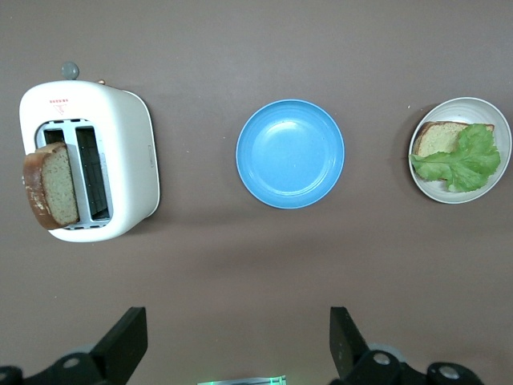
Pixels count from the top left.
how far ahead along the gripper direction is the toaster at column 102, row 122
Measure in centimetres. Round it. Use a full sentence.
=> For the fingertips to be even with the toaster at column 102, row 122, the arm must advance 26 cm.
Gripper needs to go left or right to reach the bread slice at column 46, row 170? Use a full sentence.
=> Relative to the gripper, the bread slice at column 46, row 170 is on the left.
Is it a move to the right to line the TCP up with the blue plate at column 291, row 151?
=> yes
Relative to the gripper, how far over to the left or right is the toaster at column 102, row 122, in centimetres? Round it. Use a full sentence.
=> The lateral move that lines the hand up with the toaster at column 102, row 122 is 20 cm left.
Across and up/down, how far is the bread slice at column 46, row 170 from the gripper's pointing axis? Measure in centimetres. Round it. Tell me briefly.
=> Shift 25 cm left and 7 cm up.
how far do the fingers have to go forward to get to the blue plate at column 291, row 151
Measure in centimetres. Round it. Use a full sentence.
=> The approach-axis offset between the TCP and the blue plate at column 291, row 151 is 43 cm.
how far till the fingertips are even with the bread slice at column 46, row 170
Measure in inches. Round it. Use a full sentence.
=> In the gripper's forward direction, the gap from the tips to the bread slice at column 46, row 170 measures 8 in.
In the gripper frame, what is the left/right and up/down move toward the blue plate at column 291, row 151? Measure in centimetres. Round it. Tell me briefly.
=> Move the gripper 7 cm right and 11 cm up.
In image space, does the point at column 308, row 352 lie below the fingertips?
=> Yes.
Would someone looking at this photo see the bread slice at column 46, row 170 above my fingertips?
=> Yes.
